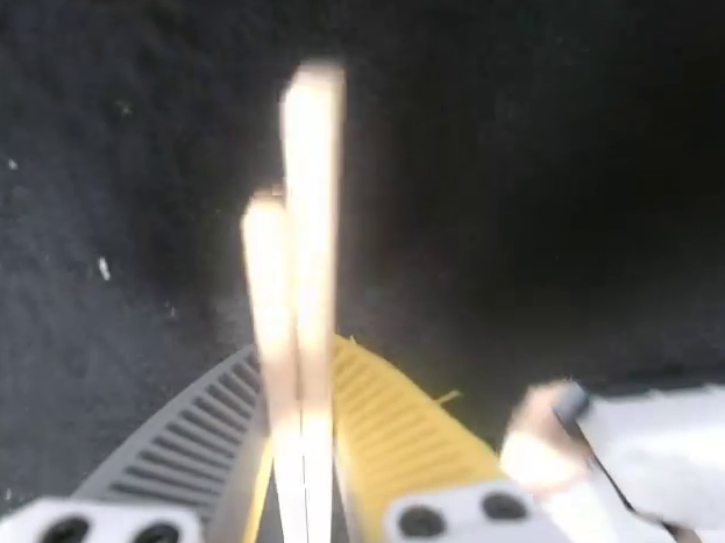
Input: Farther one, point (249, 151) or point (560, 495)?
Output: point (560, 495)
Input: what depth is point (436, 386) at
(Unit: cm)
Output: 15.0
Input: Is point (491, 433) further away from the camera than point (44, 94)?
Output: yes
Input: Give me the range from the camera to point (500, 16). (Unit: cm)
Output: 11.0
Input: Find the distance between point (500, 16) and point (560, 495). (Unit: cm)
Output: 12.8
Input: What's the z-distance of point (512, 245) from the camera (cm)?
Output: 13.2
